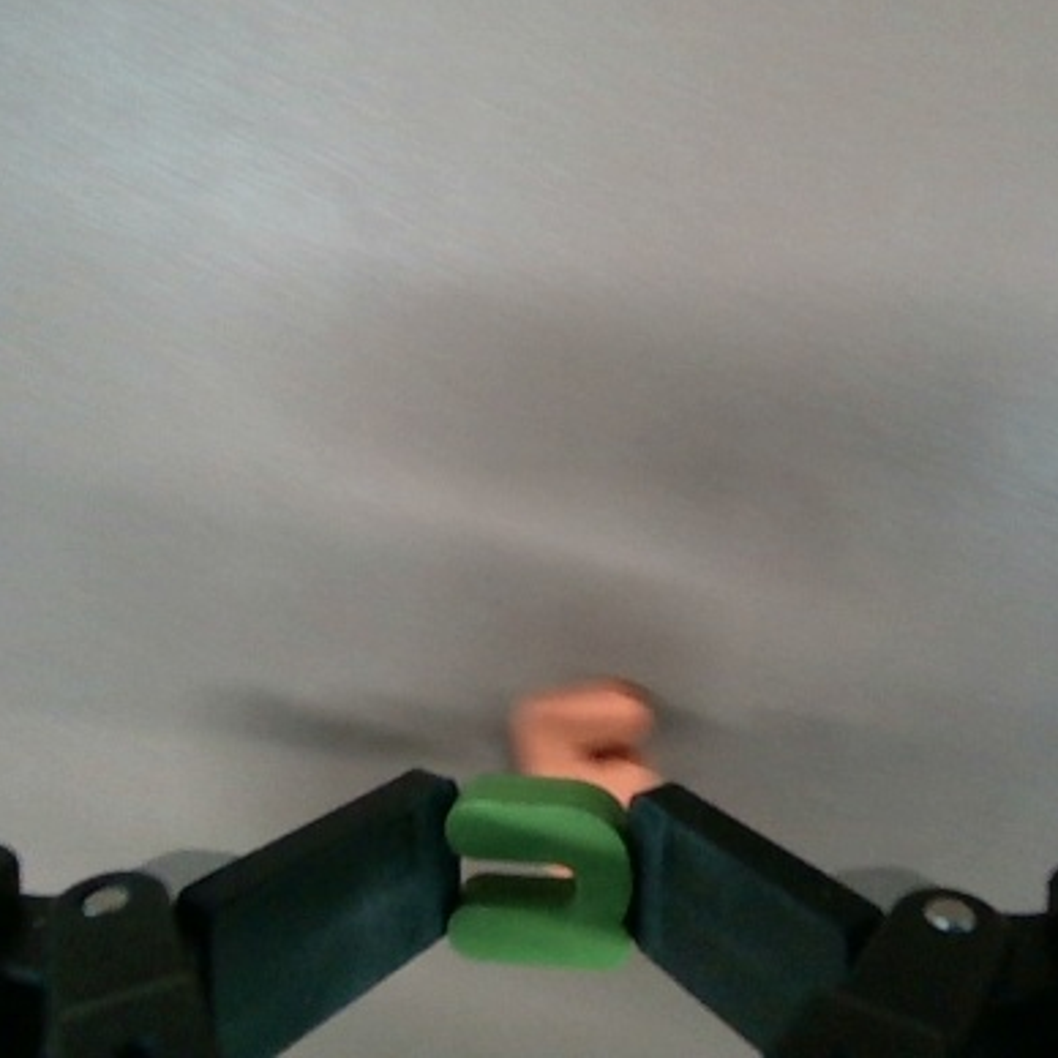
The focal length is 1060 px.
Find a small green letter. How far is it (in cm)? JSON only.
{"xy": [508, 819], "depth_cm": 13.5}
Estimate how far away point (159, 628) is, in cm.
17.8
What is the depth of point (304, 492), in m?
0.176
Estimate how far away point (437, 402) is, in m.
0.175
